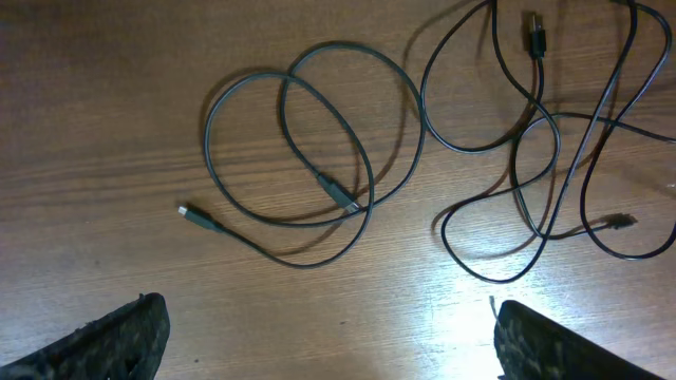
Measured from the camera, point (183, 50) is 0.280 m away.
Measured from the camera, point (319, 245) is 0.310 m away.
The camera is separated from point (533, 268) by 0.325 m.
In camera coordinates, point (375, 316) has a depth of 0.324 m.
